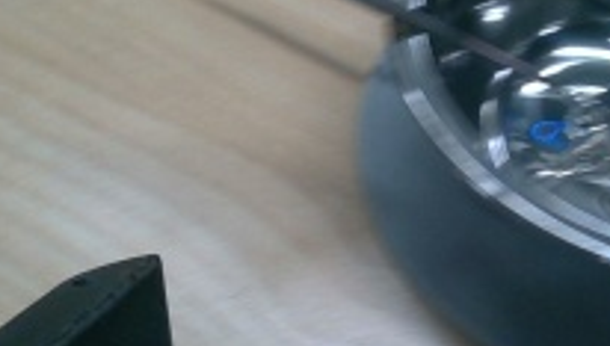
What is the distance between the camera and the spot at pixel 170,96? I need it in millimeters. 211mm
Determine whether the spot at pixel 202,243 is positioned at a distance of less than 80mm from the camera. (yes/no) no
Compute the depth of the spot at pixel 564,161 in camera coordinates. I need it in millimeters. 176mm
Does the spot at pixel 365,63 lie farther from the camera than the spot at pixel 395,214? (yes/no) yes
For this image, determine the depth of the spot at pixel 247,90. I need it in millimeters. 210mm
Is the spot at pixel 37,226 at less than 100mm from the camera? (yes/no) no
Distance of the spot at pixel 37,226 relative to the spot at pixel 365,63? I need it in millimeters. 106mm
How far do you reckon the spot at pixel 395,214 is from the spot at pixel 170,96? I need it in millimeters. 82mm
